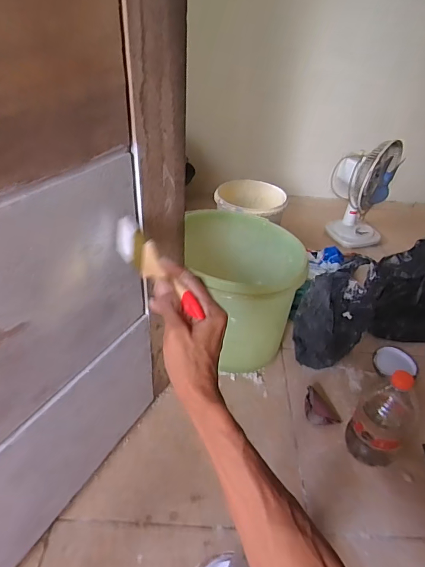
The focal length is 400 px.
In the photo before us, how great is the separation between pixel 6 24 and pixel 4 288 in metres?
0.226

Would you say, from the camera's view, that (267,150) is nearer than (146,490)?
No

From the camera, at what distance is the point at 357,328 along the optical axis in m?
0.950

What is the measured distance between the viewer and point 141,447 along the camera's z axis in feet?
2.372

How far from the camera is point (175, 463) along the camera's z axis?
70.7 centimetres

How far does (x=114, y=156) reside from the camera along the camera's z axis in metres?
0.459

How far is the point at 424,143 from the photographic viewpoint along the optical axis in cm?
172.7

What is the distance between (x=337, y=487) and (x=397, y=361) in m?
0.345

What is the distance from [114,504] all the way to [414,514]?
493 millimetres

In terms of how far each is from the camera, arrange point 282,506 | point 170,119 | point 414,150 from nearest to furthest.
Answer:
point 282,506 → point 170,119 → point 414,150

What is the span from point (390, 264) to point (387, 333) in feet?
0.719

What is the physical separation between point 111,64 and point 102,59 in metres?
0.013

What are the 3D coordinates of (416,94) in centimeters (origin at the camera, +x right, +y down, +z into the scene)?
(84.6, -77.9, 163.8)

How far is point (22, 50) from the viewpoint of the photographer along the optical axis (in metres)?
0.327

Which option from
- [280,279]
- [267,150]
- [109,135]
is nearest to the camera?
[109,135]

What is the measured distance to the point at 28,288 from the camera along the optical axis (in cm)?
41.4

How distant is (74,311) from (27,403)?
120 millimetres

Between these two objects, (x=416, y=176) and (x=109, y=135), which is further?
(x=416, y=176)

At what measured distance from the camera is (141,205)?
1.744 feet

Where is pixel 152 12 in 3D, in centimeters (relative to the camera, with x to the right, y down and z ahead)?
(-6.5, -29.5, 43.3)

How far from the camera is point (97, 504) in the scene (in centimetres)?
64.0

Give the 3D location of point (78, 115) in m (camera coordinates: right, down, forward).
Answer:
(-0.134, -0.168, 0.397)
